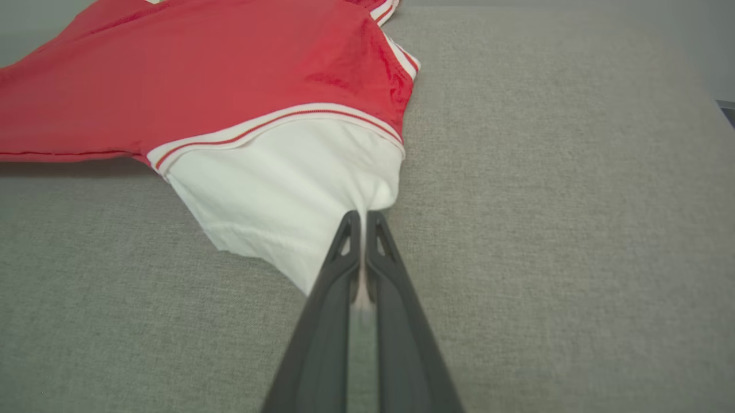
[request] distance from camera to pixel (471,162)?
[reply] roughly 18.5 cm
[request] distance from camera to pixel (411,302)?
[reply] roughly 6.8 cm
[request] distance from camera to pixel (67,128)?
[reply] roughly 19.3 cm
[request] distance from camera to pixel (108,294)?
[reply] roughly 15.7 cm
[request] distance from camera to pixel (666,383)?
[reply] roughly 12.9 cm
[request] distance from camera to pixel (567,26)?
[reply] roughly 25.9 cm
